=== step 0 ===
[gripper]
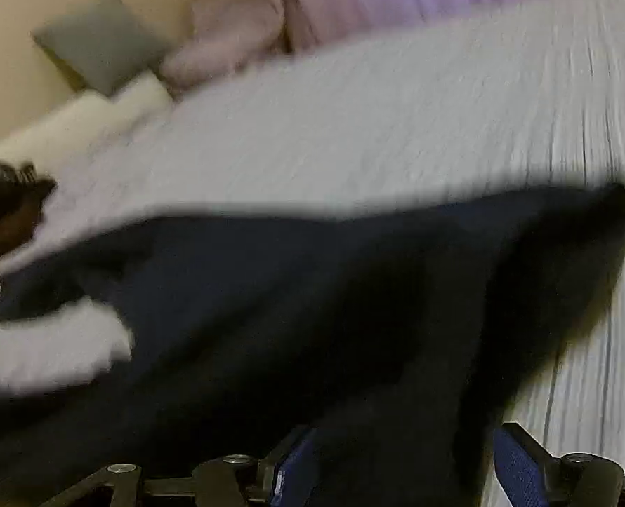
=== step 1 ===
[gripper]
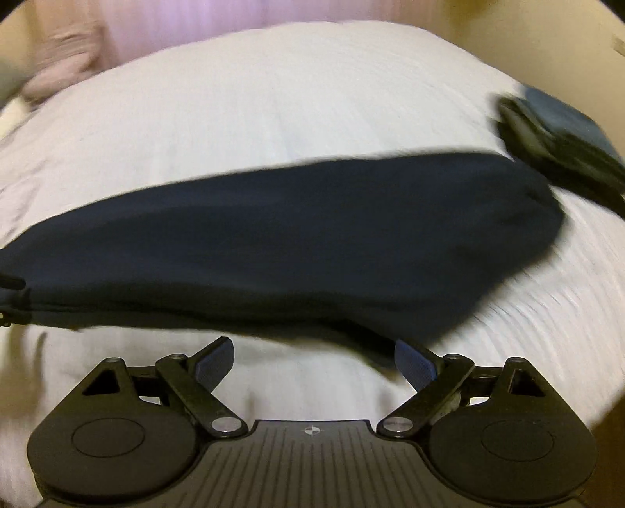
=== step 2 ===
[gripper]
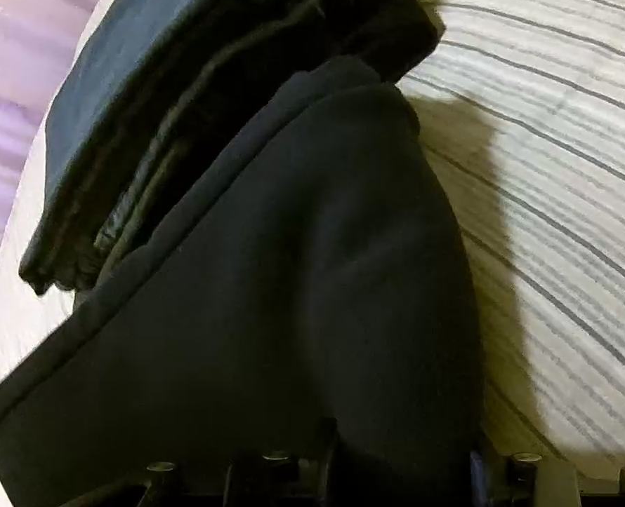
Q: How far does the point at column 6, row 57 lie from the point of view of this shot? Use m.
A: 1.58 m
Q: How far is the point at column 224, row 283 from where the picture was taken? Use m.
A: 0.16 m
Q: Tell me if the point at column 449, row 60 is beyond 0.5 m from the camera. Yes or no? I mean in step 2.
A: no
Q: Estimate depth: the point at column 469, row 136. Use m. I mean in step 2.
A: 0.20 m
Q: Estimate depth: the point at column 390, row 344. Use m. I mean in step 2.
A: 0.13 m
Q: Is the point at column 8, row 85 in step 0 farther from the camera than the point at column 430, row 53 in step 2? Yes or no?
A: yes
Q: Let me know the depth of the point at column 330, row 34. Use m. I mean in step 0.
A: 2.03 m
